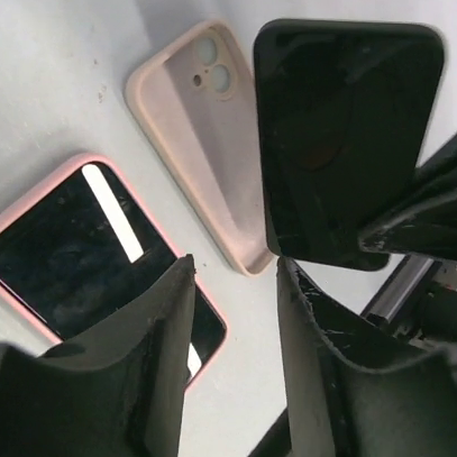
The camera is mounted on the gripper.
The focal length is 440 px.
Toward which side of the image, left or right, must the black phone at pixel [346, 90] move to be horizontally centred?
left
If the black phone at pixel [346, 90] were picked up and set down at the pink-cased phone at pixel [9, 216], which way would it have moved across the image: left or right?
left
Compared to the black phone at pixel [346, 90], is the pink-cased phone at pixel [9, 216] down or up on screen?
down
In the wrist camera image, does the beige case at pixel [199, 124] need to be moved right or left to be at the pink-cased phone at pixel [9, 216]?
left
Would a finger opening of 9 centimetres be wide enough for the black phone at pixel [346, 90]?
yes
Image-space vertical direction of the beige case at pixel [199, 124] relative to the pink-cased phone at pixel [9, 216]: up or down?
up
